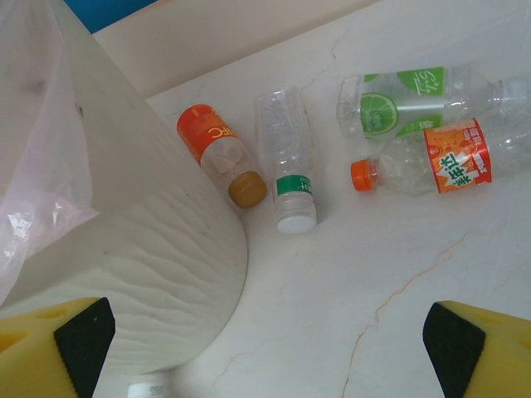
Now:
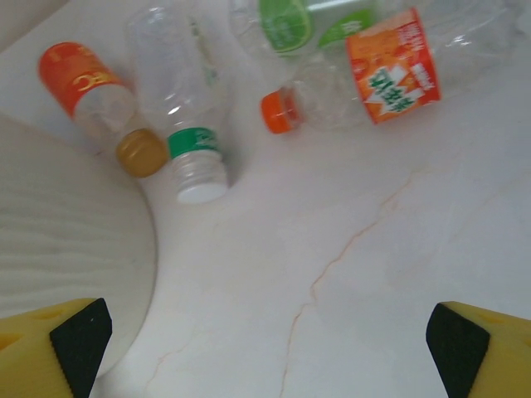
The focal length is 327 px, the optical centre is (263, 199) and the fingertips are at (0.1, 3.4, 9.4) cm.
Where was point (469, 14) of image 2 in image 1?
[514, 127]
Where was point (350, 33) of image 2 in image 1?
[424, 129]
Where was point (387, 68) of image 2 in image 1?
[454, 153]
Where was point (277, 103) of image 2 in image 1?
[364, 168]
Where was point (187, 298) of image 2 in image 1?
[266, 309]
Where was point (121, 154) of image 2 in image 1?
[234, 187]
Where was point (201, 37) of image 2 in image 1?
[308, 116]
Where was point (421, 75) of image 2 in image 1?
[479, 161]
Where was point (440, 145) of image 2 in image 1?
[489, 216]
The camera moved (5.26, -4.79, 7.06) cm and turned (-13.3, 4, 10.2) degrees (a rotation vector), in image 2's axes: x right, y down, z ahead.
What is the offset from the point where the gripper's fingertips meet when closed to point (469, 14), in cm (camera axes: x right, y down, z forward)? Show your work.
Match in image 1: (514, 127)
Lens distortion: small
Without the rotation = (514, 127) rotated by (13.3, -4, -10.2) degrees = (478, 3)
Parallax in y = 3 - 14 = -11 px
Pixels from centre = 3 - 199 = -196 px
Depth = (focal length * move down - pixels from centre * move ahead) / parallax = (327 * (-4.79) - (-196) * 7.06) / (-11) = (-1566.33 - (-1383.76)) / (-11) = -182.57 / (-11) = 16.6 cm
Right of the camera = (x - centre x) * depth / focal length = (469 - 263) * 16.6 / 327 = 10.5 cm
Down from the camera = (y - centre y) * depth / focal length = (14 - 199) * 16.6 / 327 = -9.4 cm
Offset = (right, down, depth) - fingertips = (10.5, -9.4, 16.6) - (0.1, 3.4, 9.4) = (10.4, -12.8, 7.2) cm
Is that point where the fingertips would close? no
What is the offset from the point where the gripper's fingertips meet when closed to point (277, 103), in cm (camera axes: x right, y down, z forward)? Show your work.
Match in image 1: (364, 168)
Lens distortion: small
Without the rotation = (364, 168) rotated by (13.3, -4, -10.2) degrees = (330, 73)
Parallax in x = 330 - 277 = 53 px
Pixels from centre = 330 - 263 = 67 px
Depth = (focal length * move right - pixels from centre * move ahead) / parallax = (327 * 5.26 - 67 * 7.06) / 53 = (1720.02 - 473.02) / 53 = 1247 / 53 = 23.5 cm
Right of the camera = (x - centre x) * depth / focal length = (277 - 263) * 23.5 / 327 = 1.0 cm
Down from the camera = (y - centre y) * depth / focal length = (103 - 199) * 23.5 / 327 = -6.9 cm
Offset = (right, down, depth) - fingertips = (1.0, -6.9, 23.5) - (0.1, 3.4, 9.4) = (0.9, -10.3, 14.1) cm
Is that point where the fingertips would close? no
